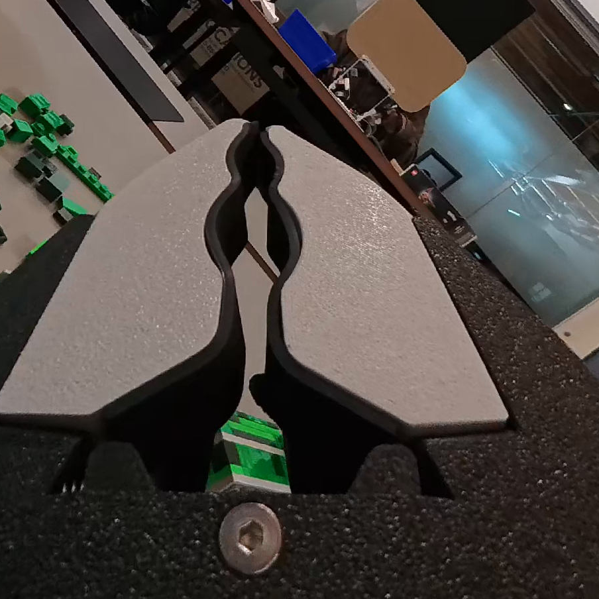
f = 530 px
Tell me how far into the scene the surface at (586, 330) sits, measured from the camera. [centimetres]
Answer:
I'd estimate 402.5 cm.
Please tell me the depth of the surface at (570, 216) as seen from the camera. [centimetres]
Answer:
About 378.7 cm.
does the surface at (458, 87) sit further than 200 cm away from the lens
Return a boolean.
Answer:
True
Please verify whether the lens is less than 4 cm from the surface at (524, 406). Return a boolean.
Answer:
False
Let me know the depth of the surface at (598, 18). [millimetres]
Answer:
3292 mm, roughly.
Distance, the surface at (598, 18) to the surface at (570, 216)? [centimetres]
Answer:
Best guess: 132.1 cm.
